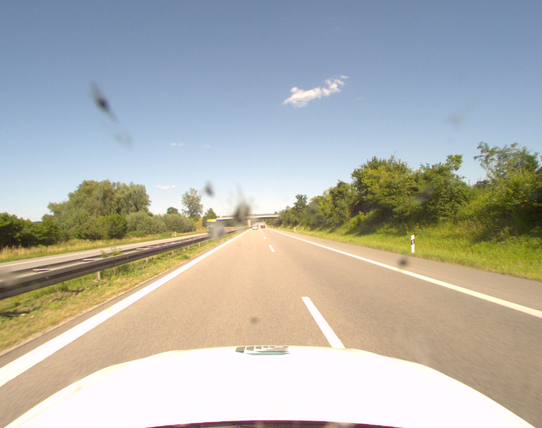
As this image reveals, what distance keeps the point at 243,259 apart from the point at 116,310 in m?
8.61

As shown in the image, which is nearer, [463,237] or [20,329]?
[20,329]

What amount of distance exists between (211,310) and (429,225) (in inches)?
792

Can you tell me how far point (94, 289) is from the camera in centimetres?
748

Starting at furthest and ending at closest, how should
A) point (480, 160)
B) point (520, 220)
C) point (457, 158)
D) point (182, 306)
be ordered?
point (457, 158)
point (480, 160)
point (520, 220)
point (182, 306)

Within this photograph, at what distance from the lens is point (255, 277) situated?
9443mm

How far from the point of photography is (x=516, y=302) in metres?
6.26

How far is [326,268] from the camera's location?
11.2m

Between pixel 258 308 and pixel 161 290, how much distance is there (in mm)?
2882

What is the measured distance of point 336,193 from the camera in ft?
157

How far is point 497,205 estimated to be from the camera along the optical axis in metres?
16.8

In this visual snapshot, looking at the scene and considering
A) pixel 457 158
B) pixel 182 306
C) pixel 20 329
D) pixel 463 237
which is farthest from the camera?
pixel 457 158

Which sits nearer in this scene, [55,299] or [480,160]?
[55,299]

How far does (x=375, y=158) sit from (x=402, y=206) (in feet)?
59.1

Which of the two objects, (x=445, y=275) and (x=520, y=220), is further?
(x=520, y=220)

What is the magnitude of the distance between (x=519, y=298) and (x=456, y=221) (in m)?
14.5

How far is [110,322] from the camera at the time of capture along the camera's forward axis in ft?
16.4

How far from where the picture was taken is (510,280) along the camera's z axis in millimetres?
8665

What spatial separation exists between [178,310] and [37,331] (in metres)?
2.10

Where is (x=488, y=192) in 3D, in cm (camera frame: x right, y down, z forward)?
(1297, -125, 2013)

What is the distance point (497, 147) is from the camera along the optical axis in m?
22.0

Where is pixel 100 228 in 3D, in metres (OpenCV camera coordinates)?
(-28.32, 2.39, 52.52)

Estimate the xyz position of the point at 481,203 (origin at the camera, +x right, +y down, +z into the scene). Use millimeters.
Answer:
(11907, -593, 19083)
